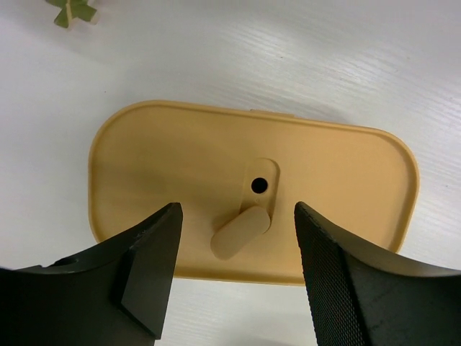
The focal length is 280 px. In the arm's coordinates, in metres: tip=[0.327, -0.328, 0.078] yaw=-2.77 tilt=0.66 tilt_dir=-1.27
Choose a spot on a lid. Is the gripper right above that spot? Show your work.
Lid: at (225, 162)
Spot straight below the gripper: (235, 202)
Gap right in the image ≈ -0.005 m
Gap up in the image ≈ 0.023 m
Image right, in the arm's axes = (cos(yaw), sin(yaw)) = (cos(-2.77), sin(-2.77)) = (-0.932, -0.363)
Image up, in the arm's axes = (-sin(yaw), cos(yaw)) = (0.363, -0.932)
Move = gap right · image right + gap up · image up = -0.005 · (-0.932, -0.363) + 0.023 · (0.363, -0.932) = (0.013, -0.020) m
Goal = tip + move = (0.327, -0.328) + (0.013, -0.020) = (0.340, -0.348) m
Length of the move = √(0.013² + (-0.020)²) = 0.024 m
Lined up (within 0.02 m)? 0.024 ≥ 0.02, so no
